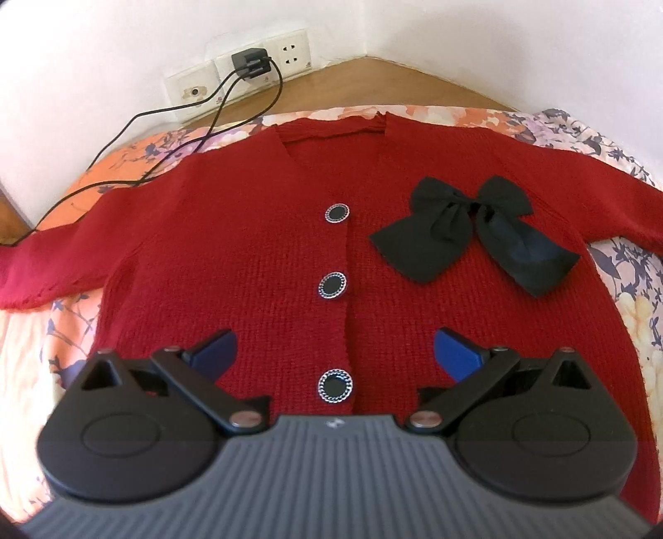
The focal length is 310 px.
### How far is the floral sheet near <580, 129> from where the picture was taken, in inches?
approx. 11.7 in

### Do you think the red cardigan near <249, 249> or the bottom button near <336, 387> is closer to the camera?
the bottom button

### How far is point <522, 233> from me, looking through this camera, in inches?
approx. 8.9 in

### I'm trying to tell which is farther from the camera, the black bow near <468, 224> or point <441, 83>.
point <441, 83>

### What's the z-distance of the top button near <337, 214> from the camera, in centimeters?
approx. 26.0 cm

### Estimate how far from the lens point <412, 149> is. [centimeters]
approx. 30.7 cm

